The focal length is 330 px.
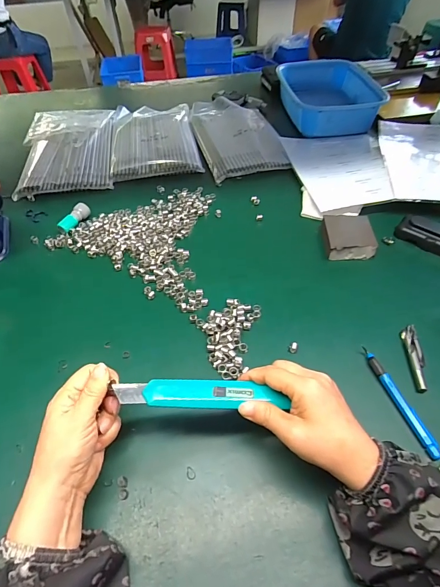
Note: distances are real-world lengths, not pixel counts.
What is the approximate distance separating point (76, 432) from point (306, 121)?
76.5 centimetres

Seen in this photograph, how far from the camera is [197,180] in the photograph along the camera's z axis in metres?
0.667

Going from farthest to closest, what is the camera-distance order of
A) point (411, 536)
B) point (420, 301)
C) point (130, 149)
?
point (130, 149) → point (420, 301) → point (411, 536)

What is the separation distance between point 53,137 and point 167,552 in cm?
82.2

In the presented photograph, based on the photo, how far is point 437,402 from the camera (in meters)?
0.357

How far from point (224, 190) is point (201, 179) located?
0.197ft

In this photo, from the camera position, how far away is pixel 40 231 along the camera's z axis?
576mm

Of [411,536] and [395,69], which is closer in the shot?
[411,536]

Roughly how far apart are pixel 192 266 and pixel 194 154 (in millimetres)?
322

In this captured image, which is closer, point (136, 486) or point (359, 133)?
point (136, 486)

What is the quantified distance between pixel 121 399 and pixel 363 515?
0.211 metres

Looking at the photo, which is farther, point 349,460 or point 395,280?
point 395,280

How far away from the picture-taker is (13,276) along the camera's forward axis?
20.20 inches

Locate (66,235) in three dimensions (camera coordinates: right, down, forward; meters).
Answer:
(-0.254, -0.097, 0.554)

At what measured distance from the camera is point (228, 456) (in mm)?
328

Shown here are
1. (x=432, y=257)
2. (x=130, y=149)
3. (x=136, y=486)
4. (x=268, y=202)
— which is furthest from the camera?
(x=130, y=149)

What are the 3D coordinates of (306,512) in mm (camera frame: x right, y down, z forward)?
(77, 195, 297)

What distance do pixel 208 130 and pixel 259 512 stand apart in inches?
29.58

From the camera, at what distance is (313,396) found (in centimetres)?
26.6

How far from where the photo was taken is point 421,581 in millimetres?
247

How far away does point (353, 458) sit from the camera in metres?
0.251

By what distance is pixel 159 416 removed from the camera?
0.357 m

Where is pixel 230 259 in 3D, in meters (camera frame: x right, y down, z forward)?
(0.017, -0.054, 0.528)
